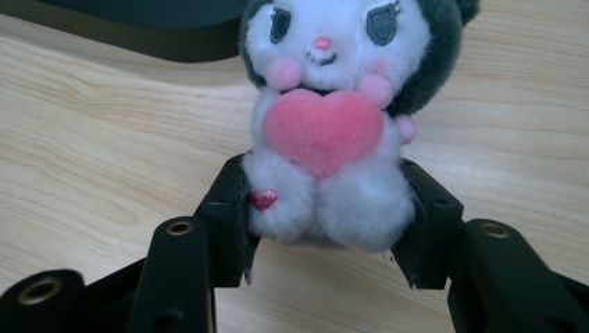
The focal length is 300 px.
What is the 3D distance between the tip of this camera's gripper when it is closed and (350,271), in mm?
62

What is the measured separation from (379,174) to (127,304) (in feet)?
0.209

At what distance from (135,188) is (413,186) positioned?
0.476 feet

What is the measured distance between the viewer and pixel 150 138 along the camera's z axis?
6.77 inches

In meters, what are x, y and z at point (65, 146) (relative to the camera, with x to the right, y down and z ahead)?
(-0.131, -0.011, 0.172)

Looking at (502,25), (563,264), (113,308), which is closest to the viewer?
(113,308)

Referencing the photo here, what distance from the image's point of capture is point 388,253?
5.93 inches

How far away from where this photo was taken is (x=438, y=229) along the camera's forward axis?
0.242 ft

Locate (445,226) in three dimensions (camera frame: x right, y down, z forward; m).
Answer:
(0.037, 0.015, 0.073)

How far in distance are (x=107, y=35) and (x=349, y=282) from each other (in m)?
0.195

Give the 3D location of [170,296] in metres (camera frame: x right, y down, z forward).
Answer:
(-0.021, 0.022, 0.051)

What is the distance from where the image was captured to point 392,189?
75mm

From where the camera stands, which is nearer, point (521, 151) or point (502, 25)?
point (521, 151)

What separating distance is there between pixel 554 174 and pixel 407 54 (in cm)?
14.2

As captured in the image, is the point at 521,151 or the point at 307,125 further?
the point at 521,151

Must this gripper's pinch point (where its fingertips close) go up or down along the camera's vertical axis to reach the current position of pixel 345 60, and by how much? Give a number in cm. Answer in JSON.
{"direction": "up", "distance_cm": 3.3}

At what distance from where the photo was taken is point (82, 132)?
0.174 meters

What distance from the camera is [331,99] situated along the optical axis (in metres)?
0.074

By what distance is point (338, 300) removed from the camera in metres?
0.146

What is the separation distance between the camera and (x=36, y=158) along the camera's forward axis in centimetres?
17.1

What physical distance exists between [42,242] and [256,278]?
0.380ft

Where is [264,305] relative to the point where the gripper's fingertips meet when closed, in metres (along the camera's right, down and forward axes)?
(-0.023, 0.062, 0.034)

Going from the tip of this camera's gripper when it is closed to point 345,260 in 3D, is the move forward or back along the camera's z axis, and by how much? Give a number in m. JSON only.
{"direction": "forward", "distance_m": 0.038}

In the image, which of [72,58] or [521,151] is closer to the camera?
[521,151]

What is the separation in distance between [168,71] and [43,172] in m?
0.090

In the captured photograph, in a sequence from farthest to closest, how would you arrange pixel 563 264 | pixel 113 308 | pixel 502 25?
pixel 502 25
pixel 563 264
pixel 113 308

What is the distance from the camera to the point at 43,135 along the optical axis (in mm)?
175
